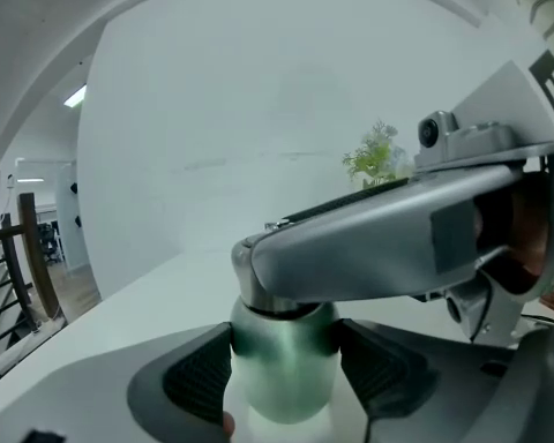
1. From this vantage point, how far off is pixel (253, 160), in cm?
52.6 cm
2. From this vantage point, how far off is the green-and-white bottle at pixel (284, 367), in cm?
7.9 cm
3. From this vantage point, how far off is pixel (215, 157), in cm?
52.8 cm
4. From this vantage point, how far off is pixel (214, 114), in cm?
51.1 cm
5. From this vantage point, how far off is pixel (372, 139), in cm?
36.2 cm
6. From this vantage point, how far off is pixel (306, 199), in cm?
53.4 cm
